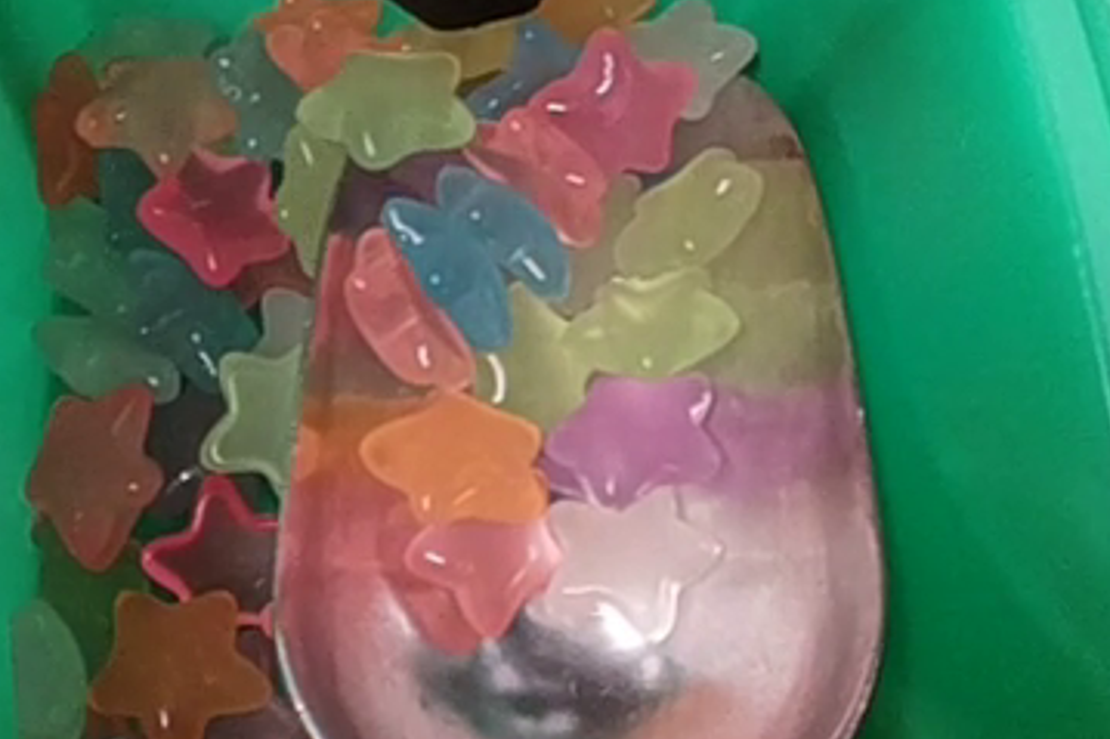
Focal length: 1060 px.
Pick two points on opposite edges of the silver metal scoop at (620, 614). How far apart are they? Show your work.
Physical size ≈ 5.9 cm
Edge pixels: (285, 676), (878, 567)
Size in the image = √((878 - 285)² + (676 - 567)²) = 603 px
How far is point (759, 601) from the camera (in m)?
0.102
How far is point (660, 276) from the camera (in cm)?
11.9
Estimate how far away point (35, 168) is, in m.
0.118
